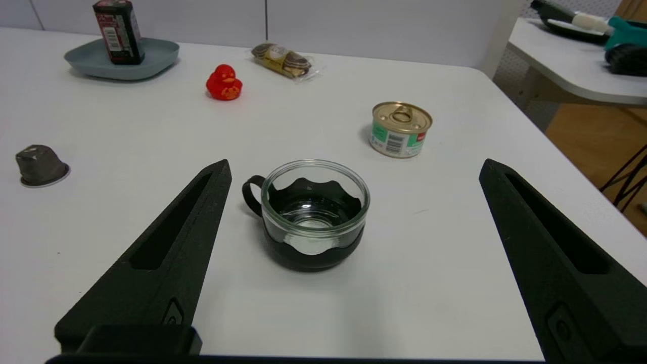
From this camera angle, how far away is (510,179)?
0.338 ft

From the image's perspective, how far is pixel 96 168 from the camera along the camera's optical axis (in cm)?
30.8

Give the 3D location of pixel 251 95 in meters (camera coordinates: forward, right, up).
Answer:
(0.453, -0.103, 0.122)

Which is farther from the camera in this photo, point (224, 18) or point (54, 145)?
point (224, 18)

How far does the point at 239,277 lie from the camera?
230mm

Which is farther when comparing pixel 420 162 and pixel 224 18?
pixel 224 18

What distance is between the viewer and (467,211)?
30.2 centimetres

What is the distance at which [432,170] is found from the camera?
0.349m

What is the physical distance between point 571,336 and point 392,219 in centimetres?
21.8

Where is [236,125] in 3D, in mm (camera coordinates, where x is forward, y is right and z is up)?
(389, -106, 70)

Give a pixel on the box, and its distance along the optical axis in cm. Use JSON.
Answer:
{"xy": [118, 32], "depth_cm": 46.1}

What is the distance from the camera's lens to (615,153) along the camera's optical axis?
6.146ft

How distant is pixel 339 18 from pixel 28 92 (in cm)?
46.4

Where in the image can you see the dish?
(151, 59)

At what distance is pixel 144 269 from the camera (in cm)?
7.2

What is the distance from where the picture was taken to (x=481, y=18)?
0.565 metres

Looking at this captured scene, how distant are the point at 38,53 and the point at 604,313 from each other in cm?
71.3

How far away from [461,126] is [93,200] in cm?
41.8
